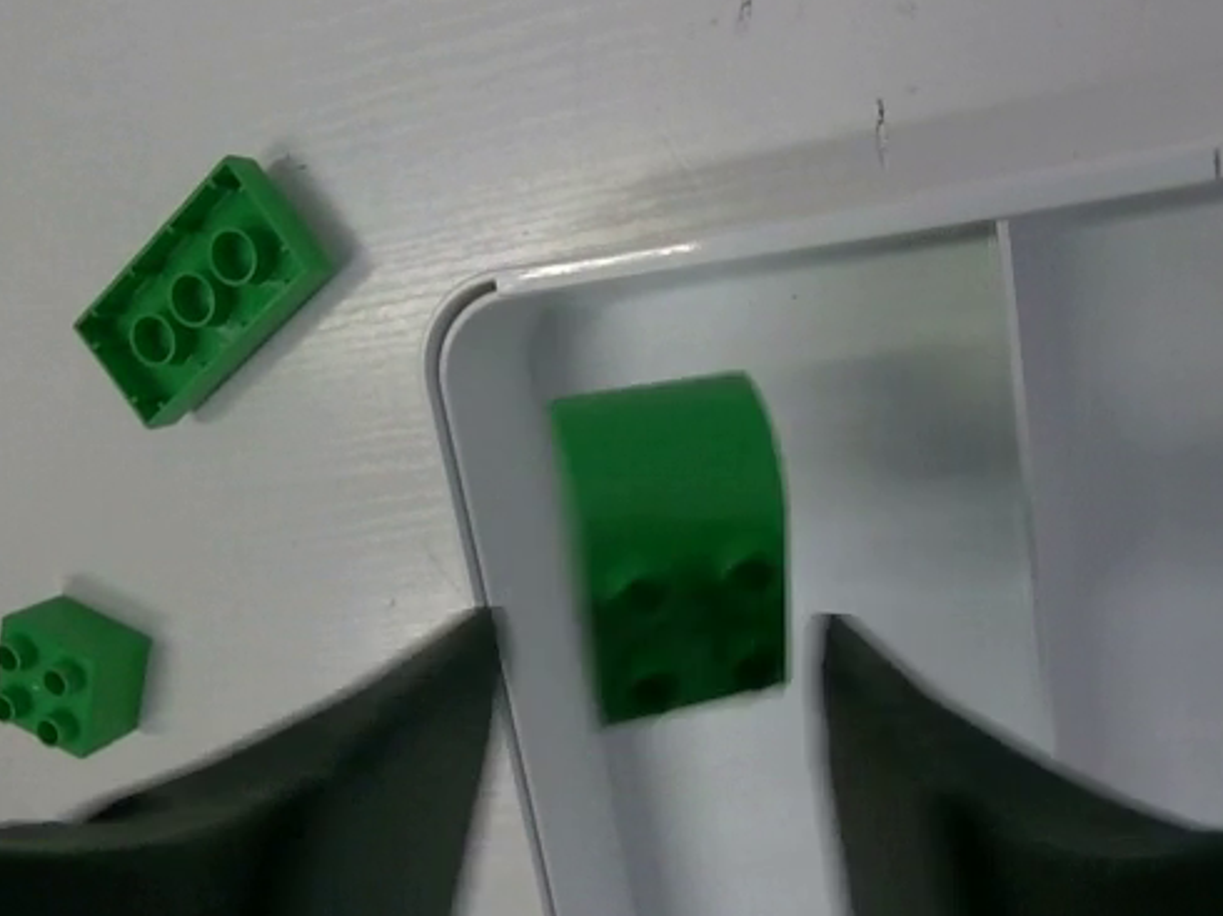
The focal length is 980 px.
Turn the photo upside down with a half-turn. Is the three-stud green brick at pixel (205, 288) then to the right or left of the dark green lego at pixel (672, 545)?
(1) left
(2) right
=> 2
If a ripple spread out evenly in all directions from the camera, which object would it pass second, the dark green lego at pixel (672, 545) or the three-stud green brick at pixel (205, 288)?
(1) the dark green lego
(2) the three-stud green brick
=> 2
If y counts upward from the bottom of the image, does min(y of the dark green lego at pixel (672, 545), y of the three-stud green brick at pixel (205, 288)) equal the y of the dark green lego at pixel (672, 545)?
(1) yes
(2) no
=> 1
If a robot misplaced the three-stud green brick at pixel (205, 288) onto the dark green lego at pixel (672, 545)'s location, which direction in the image fixes it, left or right?
(1) right
(2) left
=> 2
